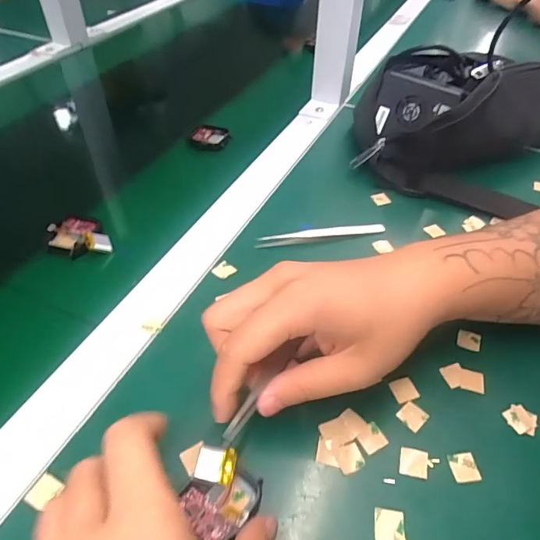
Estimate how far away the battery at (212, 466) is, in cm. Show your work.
Edge pixels: (197, 459), (235, 469)
Real size across the line of sight ≈ 2.1 cm
Size in pixels = √((235 - 197)² + (469 - 459)²) = 39 px
Focal length ≈ 440 px
Depth = focal length · real size / size in pixels = 440 · 2.1 / 39 = 23.7 cm
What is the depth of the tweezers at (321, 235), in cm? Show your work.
Edge pixels: (256, 242), (385, 226)
Real size across the line of sight ≈ 11.3 cm
Size in pixels = √((385 - 256)² + (242 - 226)²) = 130 px
Depth = focal length · real size / size in pixels = 440 · 11.3 / 130 = 38.2 cm
